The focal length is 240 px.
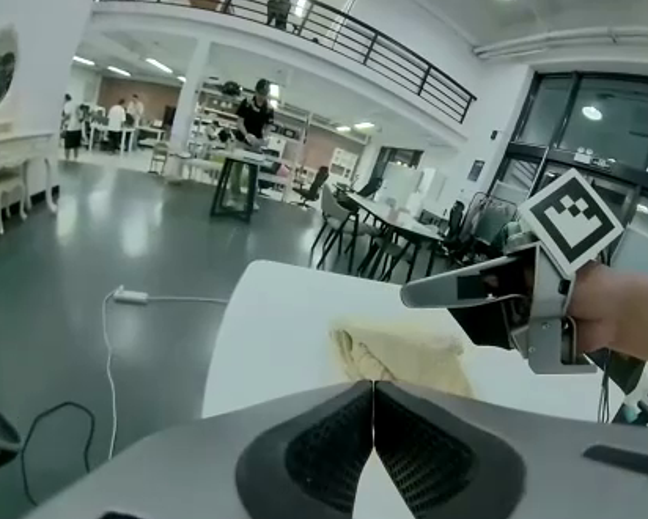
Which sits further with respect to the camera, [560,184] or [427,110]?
[427,110]

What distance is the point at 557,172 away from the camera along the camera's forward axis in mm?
2657

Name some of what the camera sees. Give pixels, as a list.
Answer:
- pants [401, 356]

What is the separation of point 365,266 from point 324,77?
3.55 metres

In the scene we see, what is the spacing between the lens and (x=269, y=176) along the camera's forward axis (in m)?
4.92

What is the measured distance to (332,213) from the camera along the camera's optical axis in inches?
87.67

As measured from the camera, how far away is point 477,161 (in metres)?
4.08

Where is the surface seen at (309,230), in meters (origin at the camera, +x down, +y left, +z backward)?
(-0.418, 0.219, -3.439)

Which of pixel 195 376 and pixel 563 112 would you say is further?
pixel 563 112

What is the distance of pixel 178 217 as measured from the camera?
256.5cm

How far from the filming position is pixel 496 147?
144.01 inches

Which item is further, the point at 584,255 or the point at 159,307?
the point at 159,307

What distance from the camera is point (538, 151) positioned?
298.7 cm

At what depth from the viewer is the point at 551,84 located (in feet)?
9.05

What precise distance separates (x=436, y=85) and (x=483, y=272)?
5.83m

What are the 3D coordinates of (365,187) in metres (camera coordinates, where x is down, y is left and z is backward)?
(-1.202, -0.670, -3.836)

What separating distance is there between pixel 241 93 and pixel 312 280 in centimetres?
455.3

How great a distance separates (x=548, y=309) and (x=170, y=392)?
4.282 ft
